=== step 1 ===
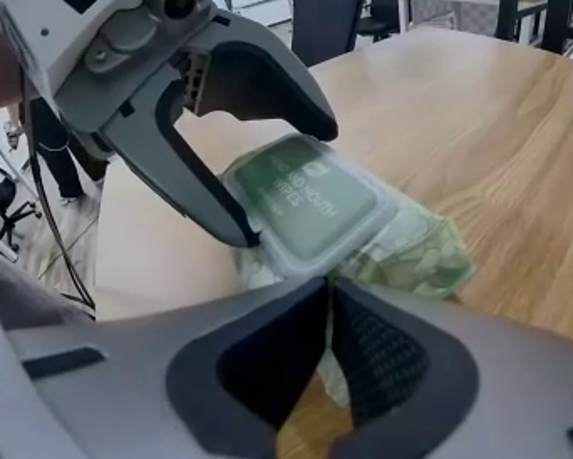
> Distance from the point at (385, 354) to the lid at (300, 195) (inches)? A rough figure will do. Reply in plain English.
The straight-line distance between the lid at (300, 195) and the point at (385, 354) is 3 inches.
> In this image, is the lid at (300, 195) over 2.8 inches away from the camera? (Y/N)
Y
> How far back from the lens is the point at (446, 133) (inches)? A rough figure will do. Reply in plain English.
From the viewpoint of this photo, the point at (446, 133) is 9 inches away.
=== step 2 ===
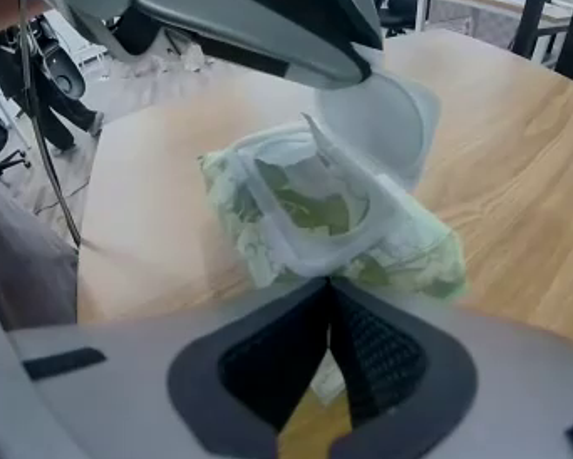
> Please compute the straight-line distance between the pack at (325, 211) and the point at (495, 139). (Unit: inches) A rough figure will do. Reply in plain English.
The distance of the pack at (325, 211) from the point at (495, 139) is about 9 inches.
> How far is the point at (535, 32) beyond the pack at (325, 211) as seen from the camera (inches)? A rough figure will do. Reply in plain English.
The additional distance from the camera to the point at (535, 32), beyond the pack at (325, 211), is 8 inches.
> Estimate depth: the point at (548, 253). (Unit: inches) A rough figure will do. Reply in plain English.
The camera sees the point at (548, 253) at a depth of 6 inches.
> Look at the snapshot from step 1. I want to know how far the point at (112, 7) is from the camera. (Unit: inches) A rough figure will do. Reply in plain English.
The point at (112, 7) lies at roughly 3 inches from the camera.
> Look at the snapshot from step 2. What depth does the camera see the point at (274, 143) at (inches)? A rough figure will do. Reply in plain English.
Relative to the camera, the point at (274, 143) sits at a depth of 6 inches.
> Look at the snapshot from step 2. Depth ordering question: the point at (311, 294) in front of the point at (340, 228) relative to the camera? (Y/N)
Y
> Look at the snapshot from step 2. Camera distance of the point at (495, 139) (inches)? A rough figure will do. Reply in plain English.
The distance from the camera to the point at (495, 139) is 8 inches.
